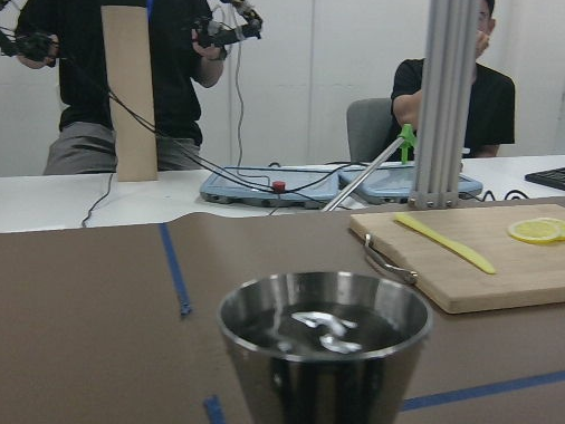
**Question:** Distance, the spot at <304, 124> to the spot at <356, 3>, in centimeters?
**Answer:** It's about 64.8 centimeters.

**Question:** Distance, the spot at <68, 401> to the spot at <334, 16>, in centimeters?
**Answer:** It's about 252.8 centimeters.

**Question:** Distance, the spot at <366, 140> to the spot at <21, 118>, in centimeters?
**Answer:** It's about 150.0 centimeters.

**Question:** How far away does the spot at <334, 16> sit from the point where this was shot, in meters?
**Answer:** I'd say 2.585 meters.

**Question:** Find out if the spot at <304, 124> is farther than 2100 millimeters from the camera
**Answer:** yes

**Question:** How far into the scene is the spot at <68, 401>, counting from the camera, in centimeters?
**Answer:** It's 34.6 centimeters away.

